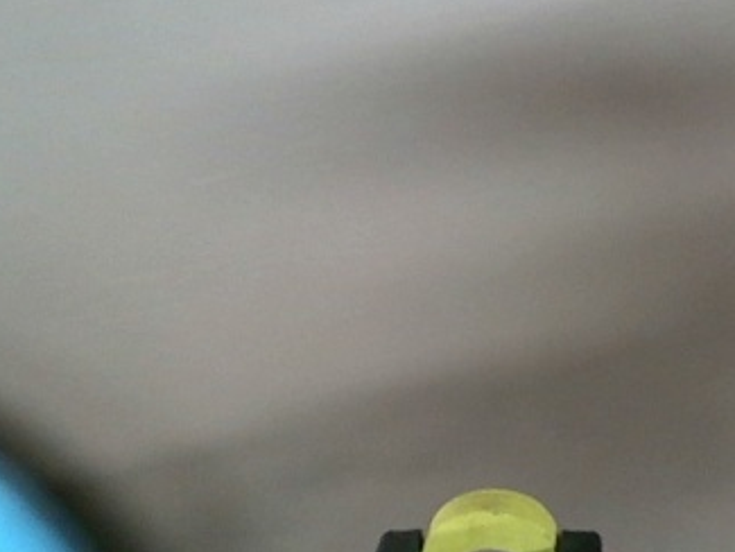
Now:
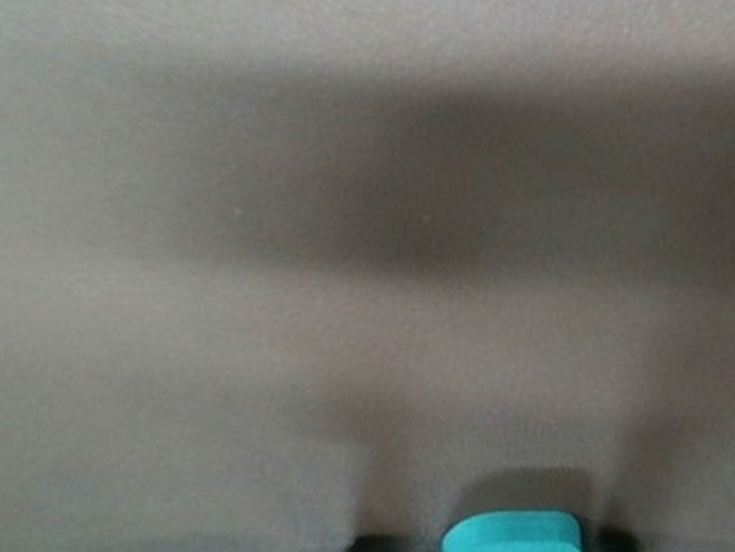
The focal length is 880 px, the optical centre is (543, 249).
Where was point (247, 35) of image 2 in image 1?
out of view
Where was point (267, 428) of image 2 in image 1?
out of view
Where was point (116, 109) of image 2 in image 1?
out of view
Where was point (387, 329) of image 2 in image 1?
out of view
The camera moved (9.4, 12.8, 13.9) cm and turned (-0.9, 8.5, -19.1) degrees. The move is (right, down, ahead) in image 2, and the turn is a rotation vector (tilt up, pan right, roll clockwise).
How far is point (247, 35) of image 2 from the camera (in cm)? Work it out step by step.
Same point in image 1: out of view, so can't triangulate
Estimated depth ~ 12.5 cm
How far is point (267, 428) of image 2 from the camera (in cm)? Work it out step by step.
Same point in image 1: out of view, so can't triangulate
Estimated depth ~ 14.6 cm
